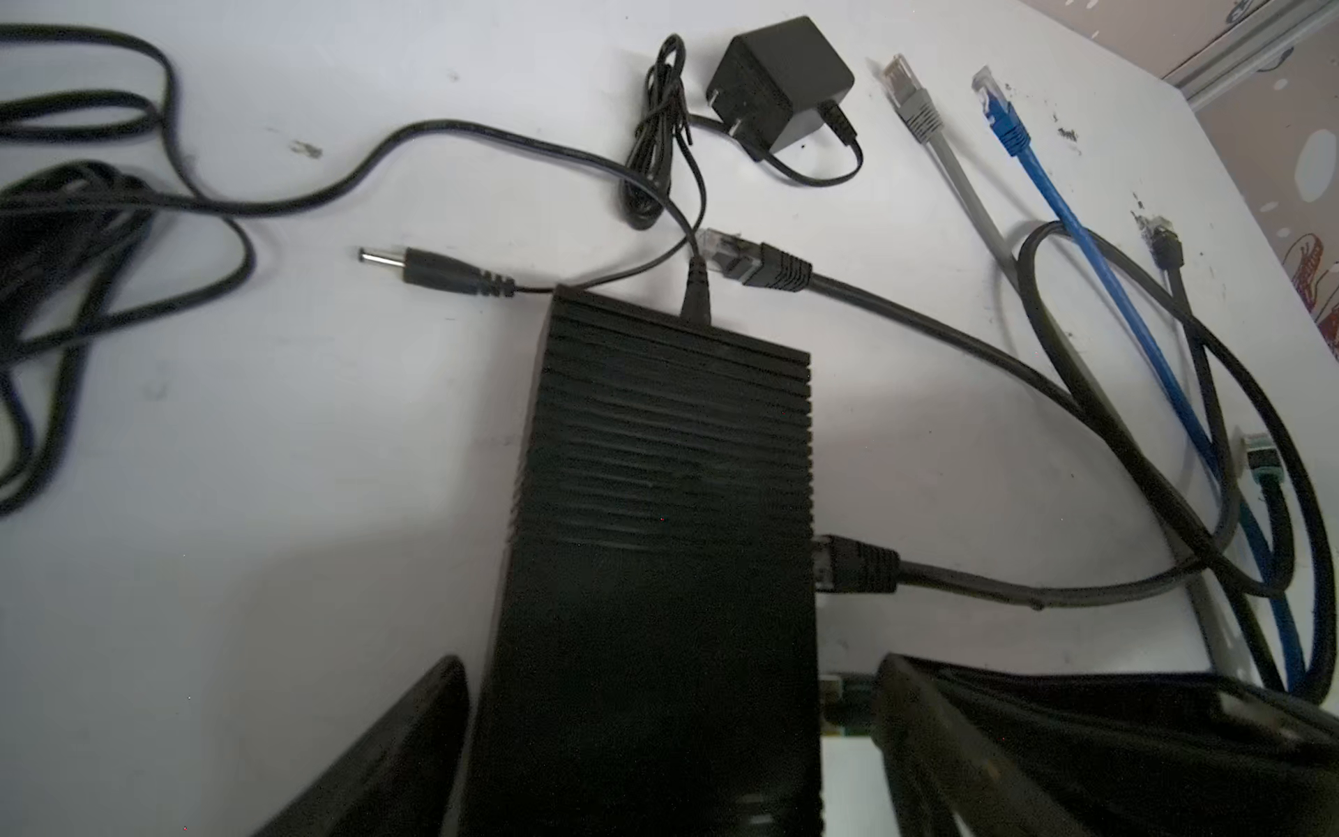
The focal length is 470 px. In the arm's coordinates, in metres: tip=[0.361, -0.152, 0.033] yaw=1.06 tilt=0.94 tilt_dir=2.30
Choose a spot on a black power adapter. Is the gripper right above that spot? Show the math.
Black power adapter: pixel (783, 79)
Going straight down, the gripper lands at: (662, 680)
Offset right in the picture ≈ 0.042 m
Offset up in the picture ≈ 0.178 m
Picture right, in the arm's axes = (cos(yaw), sin(yaw)) = (cos(1.06), sin(1.06)) = (0.489, 0.872)
Picture up, in the arm's axes = (-sin(yaw), cos(yaw)) = (-0.872, 0.489)
Move = offset right × picture right + offset up × picture up = 0.042 × (0.489, 0.872) + 0.178 × (-0.872, 0.489) = (-0.135, 0.124) m
Target = tip + move = (0.361, -0.152) + (-0.135, 0.124) = (0.226, -0.028) m
Distance to move = √((-0.135)² + 0.124²) = 0.183 m
Lined up (within 0.02 m)? 0.183 ≥ 0.02, so no
